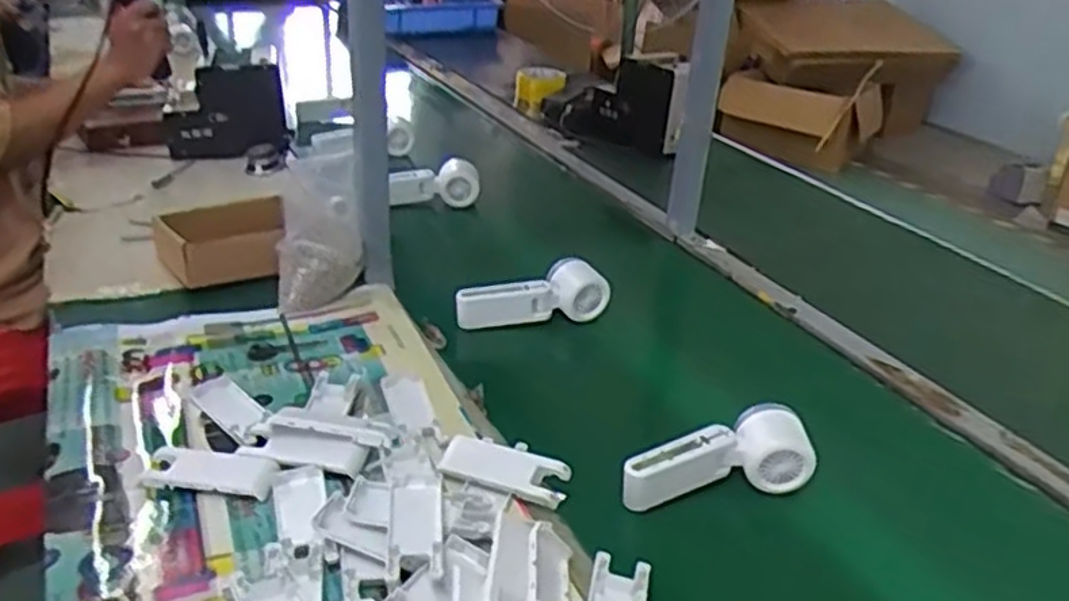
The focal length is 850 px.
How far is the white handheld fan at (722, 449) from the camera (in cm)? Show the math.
Edge pixels: (622, 469), (812, 444)
Physical size ≈ 15.6 cm
Size in the image = √((812 − 622)² + (469 − 444)²) = 192 px
Distance = focal length × physical size ÷ size in the image = 850 × 15.6 ÷ 192 = 69.1 cm
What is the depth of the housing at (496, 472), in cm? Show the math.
Edge pixels: (442, 456), (565, 495)
Physical size ≈ 10.5 cm
Size in the image = √((565 − 442)² + (495 − 456)²) = 129 px
Distance = focal length × physical size ÷ size in the image = 850 × 10.5 ÷ 129 = 69.2 cm
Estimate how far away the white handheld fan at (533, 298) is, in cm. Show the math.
Edge pixels: (454, 298), (611, 288)
Physical size ≈ 17.5 cm
Size in the image = √((611 − 454)² + (298 − 288)²) = 157 px
Distance = focal length × physical size ÷ size in the image = 850 × 17.5 ÷ 157 = 94.7 cm
